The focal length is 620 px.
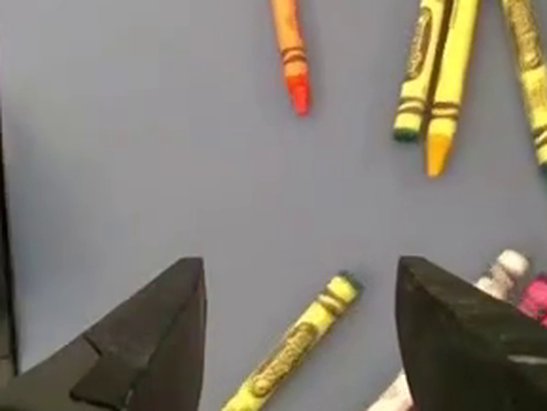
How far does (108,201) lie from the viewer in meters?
0.23

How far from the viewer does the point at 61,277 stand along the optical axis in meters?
0.23

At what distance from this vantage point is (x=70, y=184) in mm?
238

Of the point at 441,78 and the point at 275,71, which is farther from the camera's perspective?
the point at 275,71

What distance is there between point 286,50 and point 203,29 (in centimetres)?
4.1

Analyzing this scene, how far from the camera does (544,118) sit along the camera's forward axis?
0.640ft

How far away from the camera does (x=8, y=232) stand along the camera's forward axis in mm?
239

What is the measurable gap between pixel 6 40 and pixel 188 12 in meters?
0.09

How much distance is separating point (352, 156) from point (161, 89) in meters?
0.08

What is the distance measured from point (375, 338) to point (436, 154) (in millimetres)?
62

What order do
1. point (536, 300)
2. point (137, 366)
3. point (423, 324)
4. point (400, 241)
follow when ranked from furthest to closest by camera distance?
point (400, 241)
point (536, 300)
point (423, 324)
point (137, 366)

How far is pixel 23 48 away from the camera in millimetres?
262

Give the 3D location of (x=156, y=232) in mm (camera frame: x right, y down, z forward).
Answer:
(-43, 10, 224)

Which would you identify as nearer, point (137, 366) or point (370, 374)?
point (137, 366)

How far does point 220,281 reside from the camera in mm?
214

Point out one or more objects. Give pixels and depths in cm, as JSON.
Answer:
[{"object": "yellow crayon", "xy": [269, 372], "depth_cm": 19.4}]

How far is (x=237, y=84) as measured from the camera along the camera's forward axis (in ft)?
0.76

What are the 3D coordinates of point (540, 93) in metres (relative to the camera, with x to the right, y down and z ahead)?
(0.085, -0.036, 0.198)
